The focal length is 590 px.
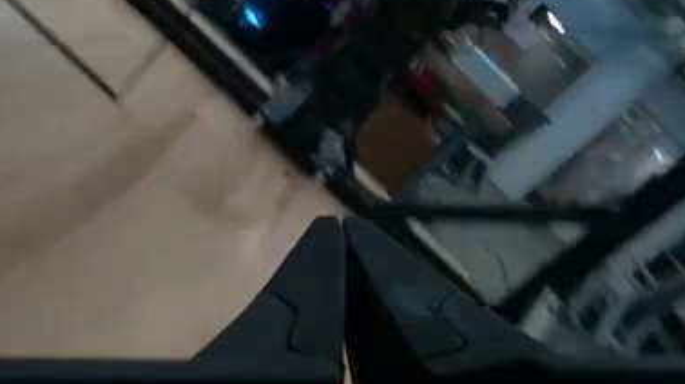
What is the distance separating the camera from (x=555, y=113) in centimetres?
450.6

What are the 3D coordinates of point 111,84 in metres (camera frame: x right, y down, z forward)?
(-0.209, -0.097, 0.509)

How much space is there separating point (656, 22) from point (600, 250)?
417.2cm

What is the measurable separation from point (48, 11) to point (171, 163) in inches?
7.54

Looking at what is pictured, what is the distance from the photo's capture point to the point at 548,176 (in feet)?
15.214

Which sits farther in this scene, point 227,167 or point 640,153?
point 640,153

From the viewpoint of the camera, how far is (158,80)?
596mm

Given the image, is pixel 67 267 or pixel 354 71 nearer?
pixel 67 267

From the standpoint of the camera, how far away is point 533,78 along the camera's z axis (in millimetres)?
4442

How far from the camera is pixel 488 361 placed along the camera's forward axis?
6.0 centimetres

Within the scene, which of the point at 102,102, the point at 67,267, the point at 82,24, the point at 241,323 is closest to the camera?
the point at 241,323

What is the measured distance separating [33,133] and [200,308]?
169mm

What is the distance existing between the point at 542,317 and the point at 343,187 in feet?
1.010

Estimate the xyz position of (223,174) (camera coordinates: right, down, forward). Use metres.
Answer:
(-0.115, -0.017, 0.561)

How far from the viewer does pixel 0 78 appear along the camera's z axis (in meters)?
0.401

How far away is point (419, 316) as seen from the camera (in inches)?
2.75

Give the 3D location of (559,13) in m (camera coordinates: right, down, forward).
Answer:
(1.578, -1.311, 4.344)

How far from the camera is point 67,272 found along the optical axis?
33.3 cm

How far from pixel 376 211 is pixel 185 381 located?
0.762 meters

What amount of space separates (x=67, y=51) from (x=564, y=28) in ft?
14.512

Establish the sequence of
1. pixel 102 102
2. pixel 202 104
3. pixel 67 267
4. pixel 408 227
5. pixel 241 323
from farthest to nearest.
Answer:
pixel 408 227
pixel 202 104
pixel 102 102
pixel 67 267
pixel 241 323

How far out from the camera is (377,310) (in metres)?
0.075

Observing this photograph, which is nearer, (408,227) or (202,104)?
(202,104)
